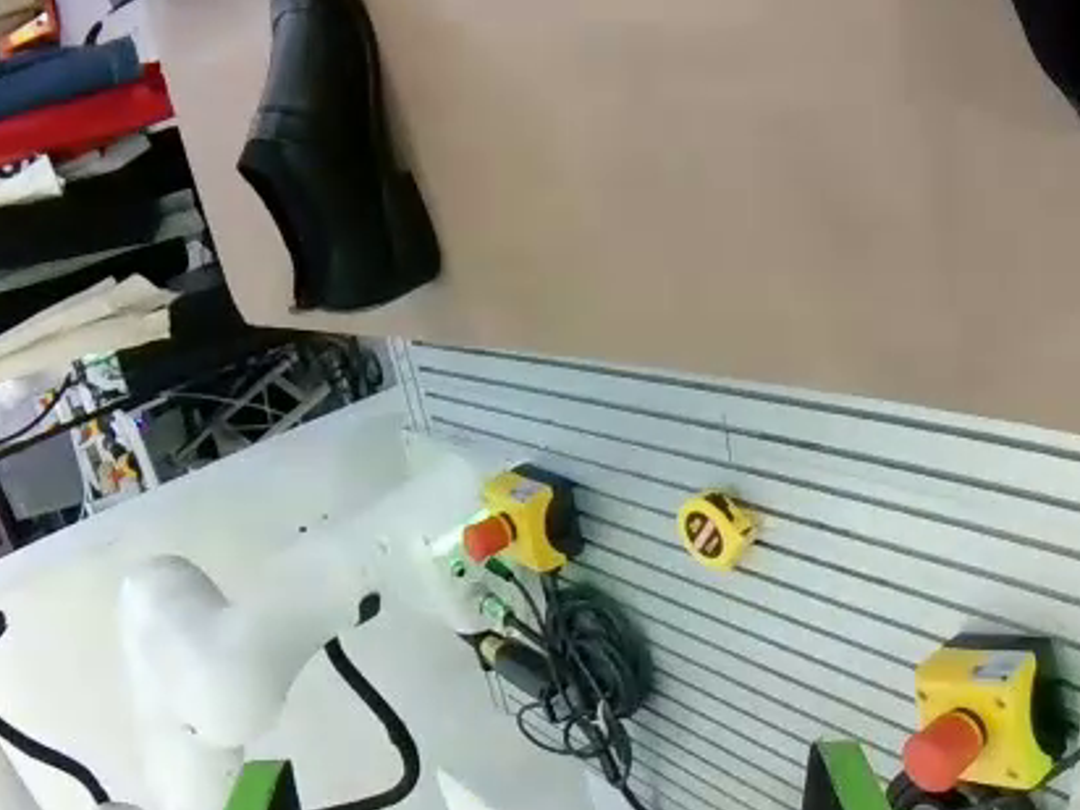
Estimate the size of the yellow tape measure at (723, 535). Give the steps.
Physical size ≈ 6.0 cm
Opposite edges: (685, 506), (746, 552)
Size in pixels = √((746 − 685)² + (552 − 506)²) = 76 px
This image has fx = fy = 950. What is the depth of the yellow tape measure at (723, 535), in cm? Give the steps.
Depth = focal length × physical size ÷ size in pixels = 950 × 6.0 ÷ 76 = 75.0 cm
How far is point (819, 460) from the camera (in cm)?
62.3
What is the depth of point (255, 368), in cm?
365.6
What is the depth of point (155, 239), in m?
1.747
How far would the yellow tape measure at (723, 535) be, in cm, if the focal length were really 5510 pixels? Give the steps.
Depth = focal length × physical size ÷ size in pixels = 5510 × 6.0 ÷ 76 = 435.0 cm
